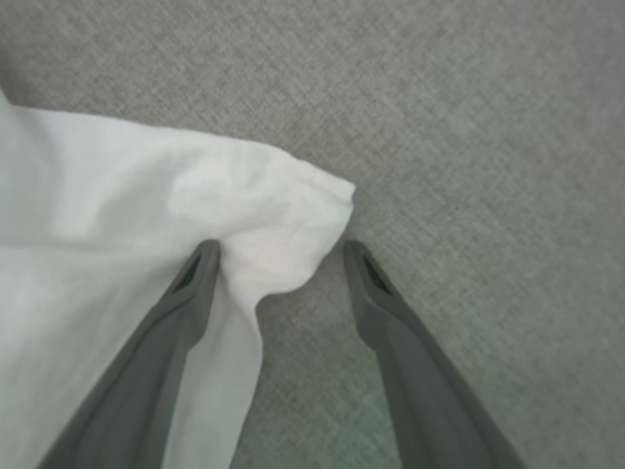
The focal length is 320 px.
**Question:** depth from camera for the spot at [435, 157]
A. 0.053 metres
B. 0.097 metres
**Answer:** B.

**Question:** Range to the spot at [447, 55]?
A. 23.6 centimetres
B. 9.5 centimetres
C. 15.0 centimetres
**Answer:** B.

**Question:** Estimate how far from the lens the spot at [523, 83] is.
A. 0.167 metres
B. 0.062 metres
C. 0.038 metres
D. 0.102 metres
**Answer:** D.

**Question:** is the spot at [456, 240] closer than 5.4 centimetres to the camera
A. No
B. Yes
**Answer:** A.

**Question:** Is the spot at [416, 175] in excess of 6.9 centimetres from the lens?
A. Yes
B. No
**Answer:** A.

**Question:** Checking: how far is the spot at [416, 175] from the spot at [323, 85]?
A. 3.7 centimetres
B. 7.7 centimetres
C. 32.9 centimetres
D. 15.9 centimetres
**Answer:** A.

